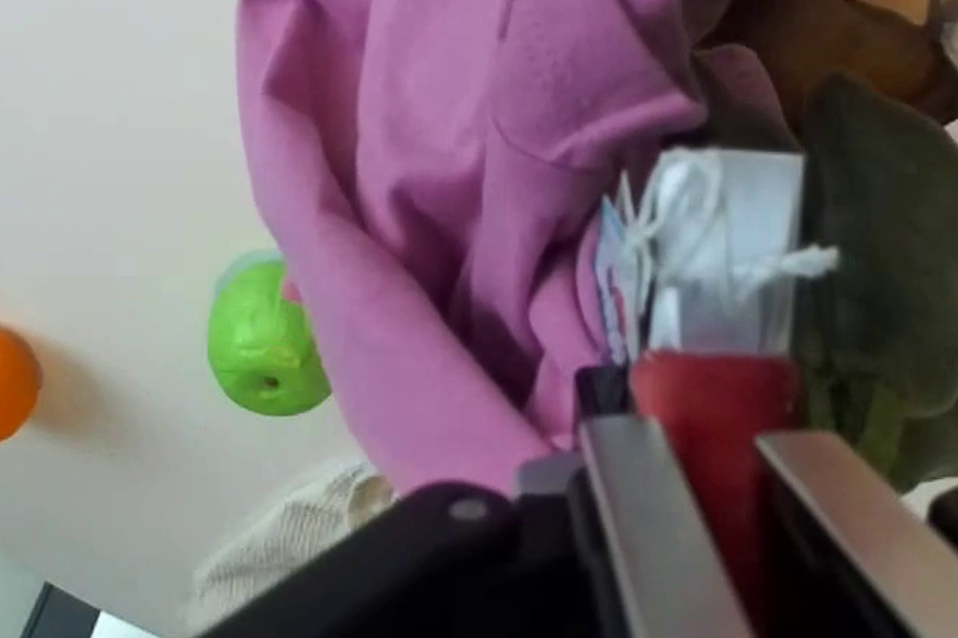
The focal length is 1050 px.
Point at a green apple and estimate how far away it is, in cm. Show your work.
Position in the image: (259, 335)
Edges: (233, 267), (282, 414)
Size in the image = √((282 - 233)² + (414 - 267)²) = 155 px
Actual size ≈ 8.2 cm
Depth = focal length · actual size / size in the image = 1050 · 8.2 / 155 = 55.5 cm
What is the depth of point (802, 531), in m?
0.120
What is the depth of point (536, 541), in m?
0.122
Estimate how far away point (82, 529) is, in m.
0.745
